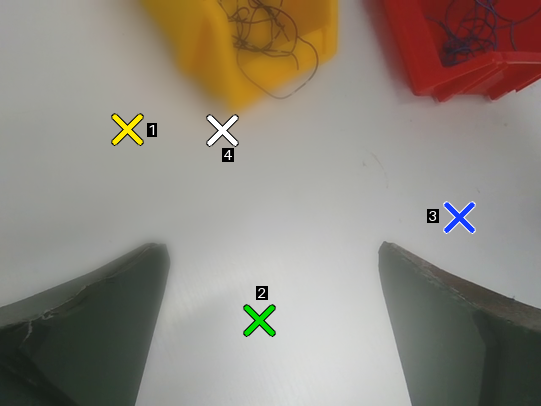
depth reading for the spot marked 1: 10.1 in.
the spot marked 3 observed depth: 13.6 in.
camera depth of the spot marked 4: 11.1 in.
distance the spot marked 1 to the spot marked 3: 11.9 in.
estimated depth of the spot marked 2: 9.8 in.
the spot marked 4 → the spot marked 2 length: 5.6 in.
